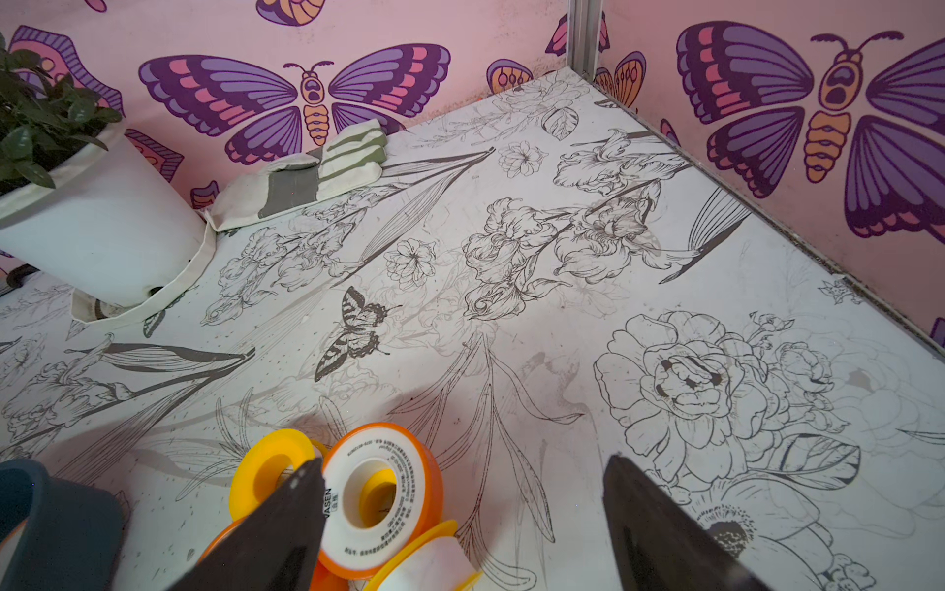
Getting the plant pot at 110,230 to the spool at 372,513 means moving it which way on screen, right or left? right
Which is it for the spool at 372,513 to reach the plant pot at 110,230: farther from the camera, or closer to it? farther
In the displayed image, does the plant pot at 110,230 lie down or up relative to the spool at 372,513? up
